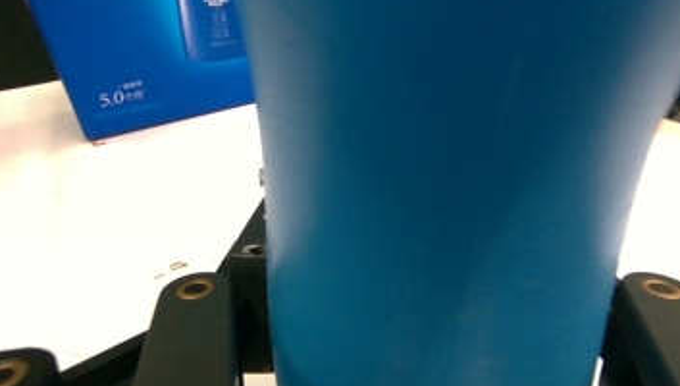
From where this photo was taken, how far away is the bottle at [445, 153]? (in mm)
45 mm
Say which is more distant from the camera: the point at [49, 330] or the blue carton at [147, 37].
the blue carton at [147, 37]
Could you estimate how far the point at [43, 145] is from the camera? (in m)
0.346 m
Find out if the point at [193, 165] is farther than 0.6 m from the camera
no
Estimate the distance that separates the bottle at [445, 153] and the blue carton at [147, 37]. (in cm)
35.2 cm
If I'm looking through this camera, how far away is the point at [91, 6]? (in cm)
30.8 cm
